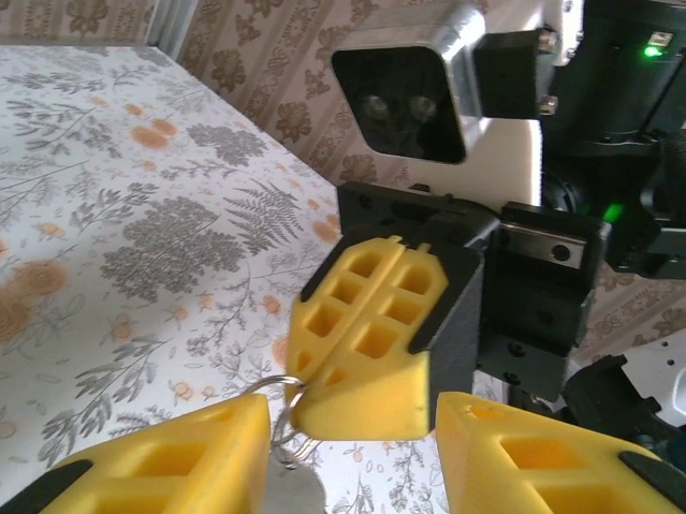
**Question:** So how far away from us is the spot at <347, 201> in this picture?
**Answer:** 176 mm

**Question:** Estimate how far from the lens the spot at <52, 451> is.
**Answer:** 232 mm

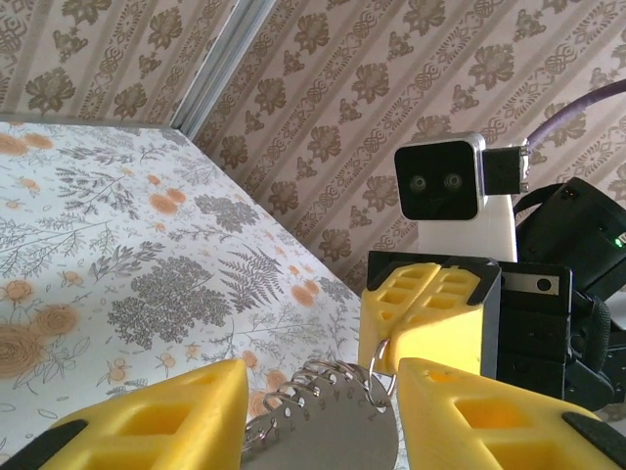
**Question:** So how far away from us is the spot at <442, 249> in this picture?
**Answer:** 206 mm

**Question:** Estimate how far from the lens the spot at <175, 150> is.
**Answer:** 670 mm

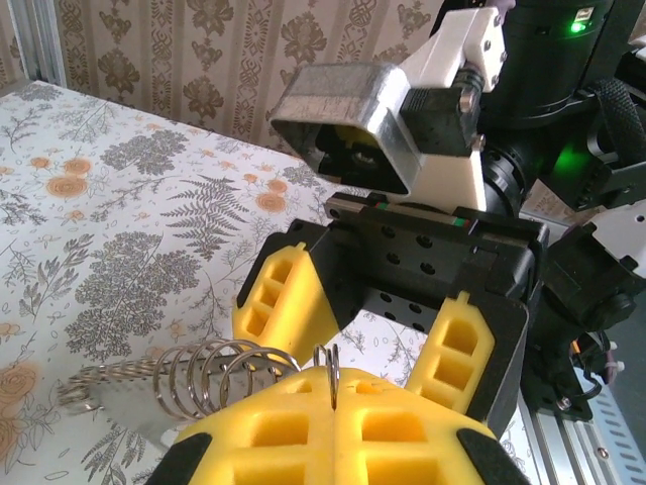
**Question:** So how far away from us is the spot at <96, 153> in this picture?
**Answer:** 508 mm

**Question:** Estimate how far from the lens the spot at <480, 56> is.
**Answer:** 112 mm

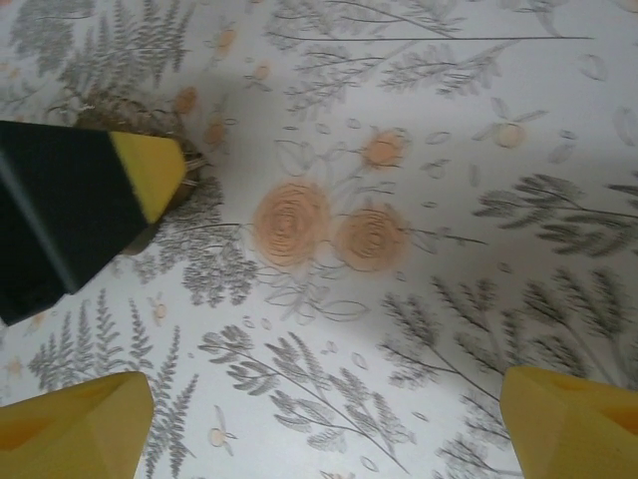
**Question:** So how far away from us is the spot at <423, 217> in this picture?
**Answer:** 152 mm

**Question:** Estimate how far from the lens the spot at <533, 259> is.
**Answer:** 131 mm

